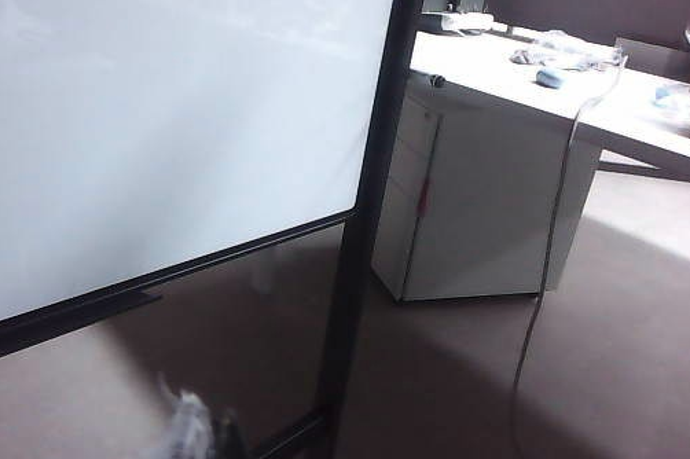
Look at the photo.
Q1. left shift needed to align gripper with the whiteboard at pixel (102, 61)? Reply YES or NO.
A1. YES

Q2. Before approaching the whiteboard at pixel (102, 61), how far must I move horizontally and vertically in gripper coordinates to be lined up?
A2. left 12.3 centimeters; down 6.8 centimeters

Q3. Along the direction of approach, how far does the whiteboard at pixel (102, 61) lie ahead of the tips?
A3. 39.5 centimeters

